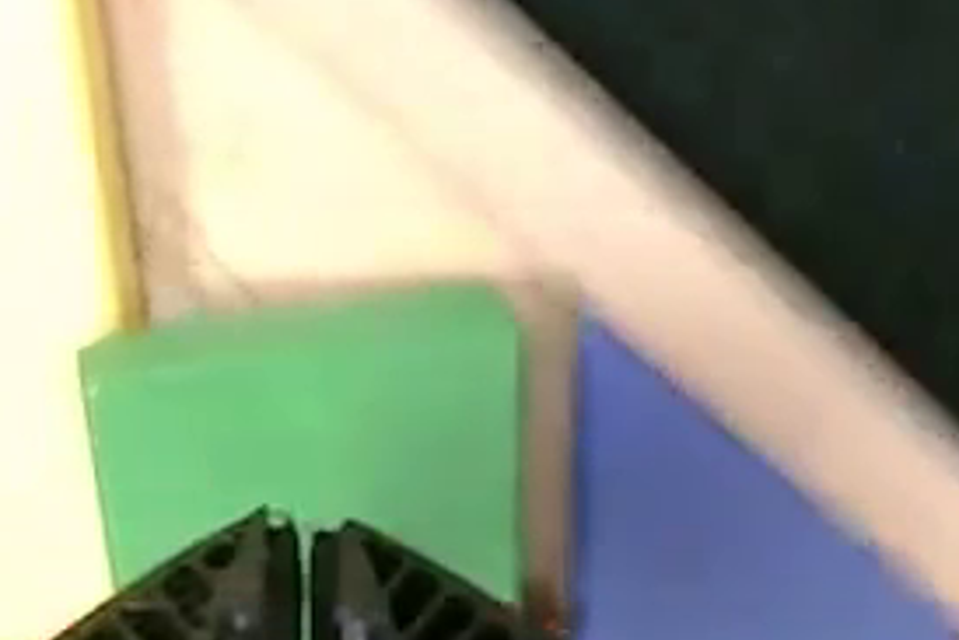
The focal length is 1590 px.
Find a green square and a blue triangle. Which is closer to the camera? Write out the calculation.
Green square: pixel (372, 410), depth ≈ 12.3 cm
Blue triangle: pixel (729, 603), depth ≈ 14.5 cm
Depths: 12.3 < 14.5
Closer to the camera: green square
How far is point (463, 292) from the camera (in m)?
0.13
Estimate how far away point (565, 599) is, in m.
0.14
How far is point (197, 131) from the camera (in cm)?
12.6
